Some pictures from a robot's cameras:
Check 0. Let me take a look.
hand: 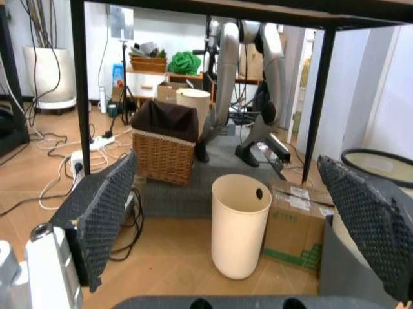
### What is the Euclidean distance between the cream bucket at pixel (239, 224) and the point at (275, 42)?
77.1 centimeters.

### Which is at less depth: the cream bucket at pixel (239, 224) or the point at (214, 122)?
The cream bucket at pixel (239, 224).

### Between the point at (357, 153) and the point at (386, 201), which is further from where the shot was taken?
The point at (357, 153).

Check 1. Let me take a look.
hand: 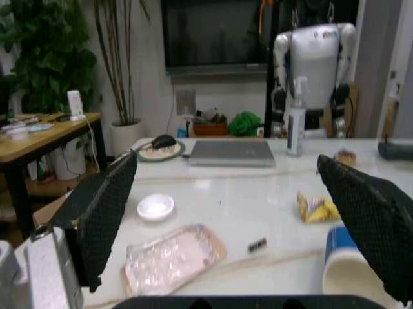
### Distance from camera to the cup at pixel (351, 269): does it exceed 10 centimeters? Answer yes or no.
Yes.

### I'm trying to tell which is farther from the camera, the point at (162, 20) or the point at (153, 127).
The point at (153, 127).

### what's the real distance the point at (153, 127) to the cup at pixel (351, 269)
269.9 centimeters.

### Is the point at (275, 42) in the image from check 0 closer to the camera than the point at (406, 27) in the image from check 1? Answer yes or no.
Yes.

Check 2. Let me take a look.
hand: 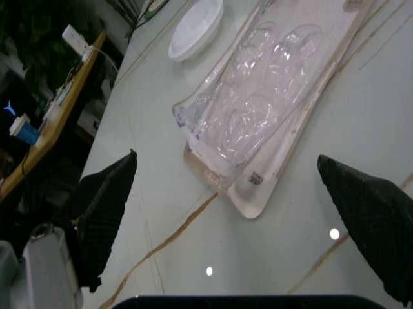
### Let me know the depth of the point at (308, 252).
10.5 centimeters.

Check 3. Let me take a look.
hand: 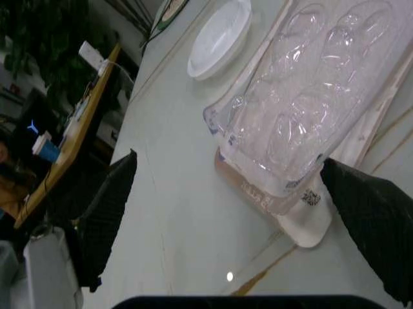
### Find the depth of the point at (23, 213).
138.3 centimeters.

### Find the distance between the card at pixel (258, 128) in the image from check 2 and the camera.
15.4 centimeters.

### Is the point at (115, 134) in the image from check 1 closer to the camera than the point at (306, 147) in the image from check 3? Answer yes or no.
No.

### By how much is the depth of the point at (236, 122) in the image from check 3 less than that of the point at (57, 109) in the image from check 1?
208.5 centimeters.

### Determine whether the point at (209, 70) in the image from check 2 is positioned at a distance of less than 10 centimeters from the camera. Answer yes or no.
No.

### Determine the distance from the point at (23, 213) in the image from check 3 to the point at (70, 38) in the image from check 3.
133.9 centimeters.

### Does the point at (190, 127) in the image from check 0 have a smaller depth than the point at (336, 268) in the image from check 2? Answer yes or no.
No.

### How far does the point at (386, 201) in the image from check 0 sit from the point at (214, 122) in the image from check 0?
108.4 centimeters.

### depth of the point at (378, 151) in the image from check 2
10.4 centimeters.

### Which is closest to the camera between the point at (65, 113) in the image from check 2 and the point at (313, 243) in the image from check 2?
The point at (313, 243) in the image from check 2.

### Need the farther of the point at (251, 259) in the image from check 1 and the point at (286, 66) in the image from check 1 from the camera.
The point at (286, 66) in the image from check 1.

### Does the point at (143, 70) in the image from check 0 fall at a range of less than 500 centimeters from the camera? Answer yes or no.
Yes.

